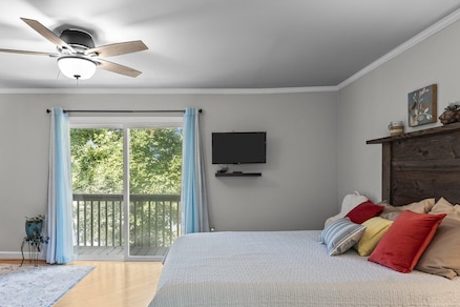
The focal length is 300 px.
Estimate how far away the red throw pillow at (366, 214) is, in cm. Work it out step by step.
Edges: (350, 221), (383, 206)
Physical size ~ 33.3 cm
Size in the image = sqrt((383 - 350)**2 + (221 - 206)**2) = 36 px
Distance from the camera = focal length * physical size / size in the image = 300 * 33.3 / 36 = 277.5 cm
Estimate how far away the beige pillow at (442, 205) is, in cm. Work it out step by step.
Edges: (430, 209), (454, 209)
Physical size ~ 18.1 cm
Size in the image = 454 - 430 = 24 px
Distance from the camera = focal length * physical size / size in the image = 300 * 18.1 / 24 = 226.2 cm
